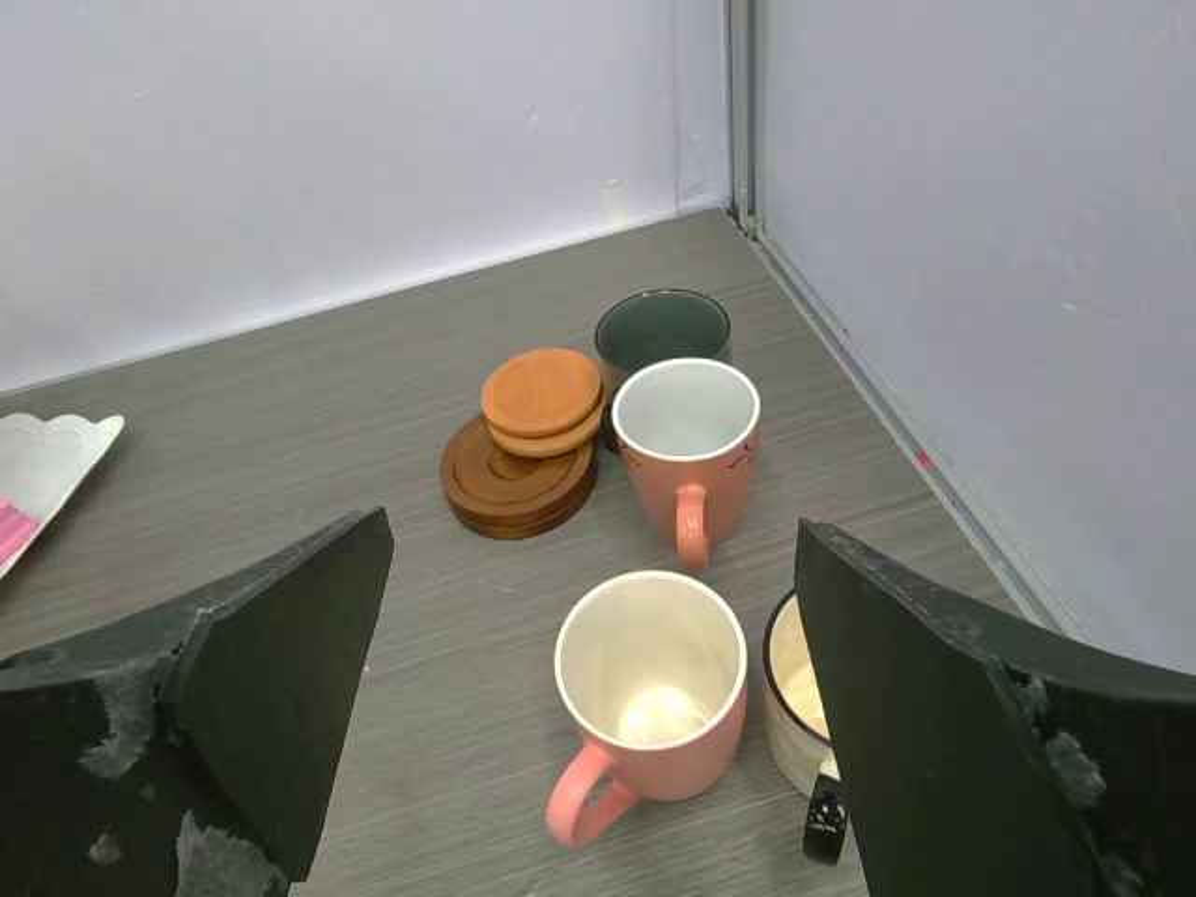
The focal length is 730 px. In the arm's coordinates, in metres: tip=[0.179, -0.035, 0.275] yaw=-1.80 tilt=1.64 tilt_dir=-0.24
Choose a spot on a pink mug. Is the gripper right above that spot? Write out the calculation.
Pink mug: at (649, 649)
Going straight down, the gripper lands at: (694, 880)
Error right in the image ≈ -0.011 m
Error up in the image ≈ 0.090 m
Image right, in the arm's axes = (cos(yaw), sin(yaw)) = (cos(-1.80), sin(-1.80)) = (-0.227, -0.974)
Image up, in the arm's axes = (-sin(yaw), cos(yaw)) = (0.974, -0.227)
Move = error right · image right + error up · image up = -0.011 · (-0.227, -0.974) + 0.090 · (0.974, -0.227) = (0.090, -0.010) m
New position = tip + move = (0.179, -0.035) + (0.090, -0.010) = (0.269, -0.045) m
Length of the move = √(0.090² + (-0.010)²) = 0.091 m
Lined up (within 0.02 m)? 0.091 ≥ 0.02, so no
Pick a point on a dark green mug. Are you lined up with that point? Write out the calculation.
Dark green mug: at (658, 326)
Going straight down, the gripper lands at: (694, 880)
Error right in the image ≈ 0.007 m, after correcting for the viewing angle (in raw pixels, the point is left of the landing spot)
Error up in the image ≈ 0.327 m
Image right, in the arm's axes = (cos(yaw), sin(yaw)) = (cos(-1.80), sin(-1.80)) = (-0.227, -0.974)
Image up, in the arm's axes = (-sin(yaw), cos(yaw)) = (0.974, -0.227)
Move = error right · image right + error up · image up = 0.007 · (-0.227, -0.974) + 0.327 · (0.974, -0.227) = (0.317, -0.081) m
New position = tip + move = (0.179, -0.035) + (0.317, -0.081) = (0.496, -0.116) m
Length of the move = √(0.317² + (-0.081)²) = 0.327 m
Lined up (within 0.02 m)? 0.327 ≥ 0.02, so no
